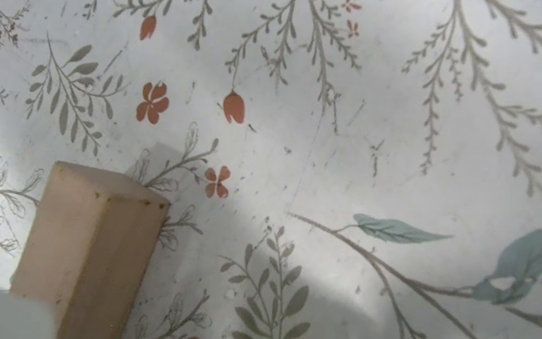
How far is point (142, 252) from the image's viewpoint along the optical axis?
0.491ft

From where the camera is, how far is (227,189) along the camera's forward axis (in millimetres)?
145

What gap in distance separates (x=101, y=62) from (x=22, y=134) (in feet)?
0.184

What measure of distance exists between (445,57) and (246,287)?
3.77 inches

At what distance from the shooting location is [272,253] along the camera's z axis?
0.133 metres

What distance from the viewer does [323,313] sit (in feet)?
0.396

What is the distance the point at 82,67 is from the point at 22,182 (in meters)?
0.059

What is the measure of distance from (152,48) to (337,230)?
108 millimetres

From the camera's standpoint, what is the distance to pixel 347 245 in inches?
4.76

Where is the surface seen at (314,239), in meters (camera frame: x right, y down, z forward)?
(0.015, 0.022, 0.126)

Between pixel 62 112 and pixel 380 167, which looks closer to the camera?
pixel 380 167

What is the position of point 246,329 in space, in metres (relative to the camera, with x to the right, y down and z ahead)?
(-0.008, 0.052, 0.133)

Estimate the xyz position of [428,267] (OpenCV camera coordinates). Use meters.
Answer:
(0.047, 0.027, 0.109)

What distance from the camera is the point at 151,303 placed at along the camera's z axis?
0.153m

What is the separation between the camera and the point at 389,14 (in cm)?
12.7

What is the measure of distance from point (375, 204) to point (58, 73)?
161 millimetres

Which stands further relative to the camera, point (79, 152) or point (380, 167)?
point (79, 152)

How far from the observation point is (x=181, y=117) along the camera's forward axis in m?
0.160

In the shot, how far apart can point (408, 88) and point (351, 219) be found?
43 millimetres

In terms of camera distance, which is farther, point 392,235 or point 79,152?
point 79,152

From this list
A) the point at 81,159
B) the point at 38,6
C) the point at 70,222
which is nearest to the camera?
the point at 70,222

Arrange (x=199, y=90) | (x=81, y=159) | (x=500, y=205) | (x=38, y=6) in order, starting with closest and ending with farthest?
(x=500, y=205)
(x=199, y=90)
(x=81, y=159)
(x=38, y=6)

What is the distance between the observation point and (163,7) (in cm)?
17.4
